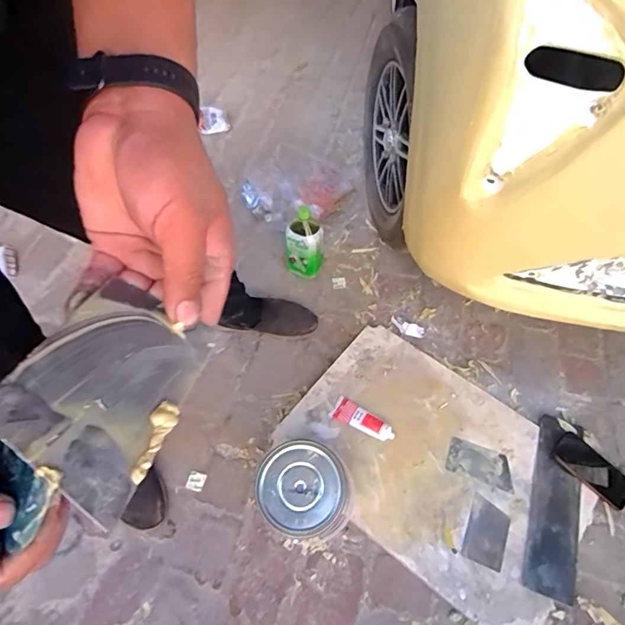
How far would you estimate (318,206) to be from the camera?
1.265 metres

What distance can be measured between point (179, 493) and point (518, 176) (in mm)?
834

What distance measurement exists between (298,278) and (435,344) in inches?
15.23

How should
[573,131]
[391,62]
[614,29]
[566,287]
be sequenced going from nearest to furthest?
[614,29]
[573,131]
[566,287]
[391,62]

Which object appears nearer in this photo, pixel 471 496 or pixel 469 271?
pixel 469 271

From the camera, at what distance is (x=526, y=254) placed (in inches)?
29.42

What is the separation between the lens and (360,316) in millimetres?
1150

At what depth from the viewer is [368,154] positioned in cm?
131.5

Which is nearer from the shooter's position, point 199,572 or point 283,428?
point 199,572

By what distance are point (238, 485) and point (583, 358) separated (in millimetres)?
844

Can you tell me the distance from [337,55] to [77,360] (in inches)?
78.32

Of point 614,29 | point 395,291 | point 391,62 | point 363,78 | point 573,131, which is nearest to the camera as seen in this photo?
point 614,29

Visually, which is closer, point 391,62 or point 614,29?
point 614,29

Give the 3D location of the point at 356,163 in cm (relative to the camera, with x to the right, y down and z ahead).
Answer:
(14.2, -48.9, 148.8)

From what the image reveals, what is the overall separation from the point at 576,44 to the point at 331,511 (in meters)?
0.733

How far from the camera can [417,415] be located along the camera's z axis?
38.83 inches

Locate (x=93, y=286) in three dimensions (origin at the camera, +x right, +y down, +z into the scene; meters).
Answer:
(-0.128, -0.015, 0.266)

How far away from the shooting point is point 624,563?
0.843m

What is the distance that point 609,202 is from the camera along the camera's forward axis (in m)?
0.635

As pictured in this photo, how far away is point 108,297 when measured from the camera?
0.865ft

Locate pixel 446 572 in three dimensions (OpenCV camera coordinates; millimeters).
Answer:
(241, 468, 818)

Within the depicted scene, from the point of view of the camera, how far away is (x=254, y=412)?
3.299 ft

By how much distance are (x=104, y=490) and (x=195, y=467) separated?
2.609 ft
